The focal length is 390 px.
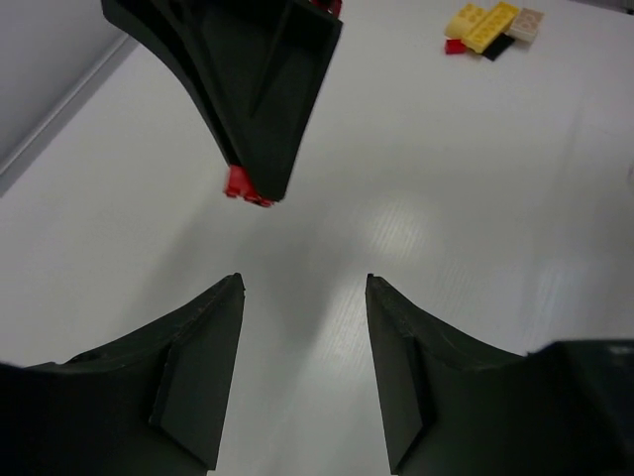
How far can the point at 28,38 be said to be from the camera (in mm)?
507

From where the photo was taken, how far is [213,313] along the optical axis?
112mm

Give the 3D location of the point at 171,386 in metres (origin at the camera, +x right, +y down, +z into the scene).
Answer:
(-0.031, 0.031, 0.082)

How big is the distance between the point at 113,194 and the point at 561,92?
565 millimetres

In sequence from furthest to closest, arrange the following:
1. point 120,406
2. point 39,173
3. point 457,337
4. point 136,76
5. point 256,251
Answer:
1. point 136,76
2. point 39,173
3. point 256,251
4. point 457,337
5. point 120,406

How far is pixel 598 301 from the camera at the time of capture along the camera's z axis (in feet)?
1.218

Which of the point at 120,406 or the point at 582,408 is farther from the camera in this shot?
the point at 120,406

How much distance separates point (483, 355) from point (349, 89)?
48.3cm

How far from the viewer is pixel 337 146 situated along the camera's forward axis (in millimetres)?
468

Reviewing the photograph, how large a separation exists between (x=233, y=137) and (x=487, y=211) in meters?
0.339

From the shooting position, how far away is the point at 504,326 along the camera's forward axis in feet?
1.205

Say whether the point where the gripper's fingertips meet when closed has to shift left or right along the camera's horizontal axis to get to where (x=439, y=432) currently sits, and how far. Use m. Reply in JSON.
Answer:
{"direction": "right", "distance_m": 0.027}

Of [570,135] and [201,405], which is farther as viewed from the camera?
[570,135]

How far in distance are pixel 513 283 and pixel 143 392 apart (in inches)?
15.24

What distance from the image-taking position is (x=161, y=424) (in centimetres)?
7.6

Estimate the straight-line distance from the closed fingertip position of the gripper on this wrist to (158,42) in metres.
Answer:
0.132

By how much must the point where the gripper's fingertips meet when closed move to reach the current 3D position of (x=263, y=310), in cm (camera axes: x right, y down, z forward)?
(-5.1, 5.4, 23.9)

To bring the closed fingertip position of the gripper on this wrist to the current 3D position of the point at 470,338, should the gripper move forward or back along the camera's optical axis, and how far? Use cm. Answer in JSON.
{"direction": "back", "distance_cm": 6.2}

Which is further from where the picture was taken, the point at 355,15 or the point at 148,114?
the point at 355,15

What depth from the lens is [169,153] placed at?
0.479 meters

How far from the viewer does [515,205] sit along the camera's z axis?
420 millimetres

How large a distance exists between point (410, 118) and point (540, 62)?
0.199 m

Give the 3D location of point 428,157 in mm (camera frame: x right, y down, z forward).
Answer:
(126, -95, 454)

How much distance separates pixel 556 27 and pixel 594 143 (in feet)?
0.657

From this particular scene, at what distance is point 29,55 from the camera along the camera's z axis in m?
0.515

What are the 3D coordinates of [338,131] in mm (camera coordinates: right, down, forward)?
(22, -132, 477)

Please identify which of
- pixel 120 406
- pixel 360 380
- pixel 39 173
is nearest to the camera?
pixel 120 406
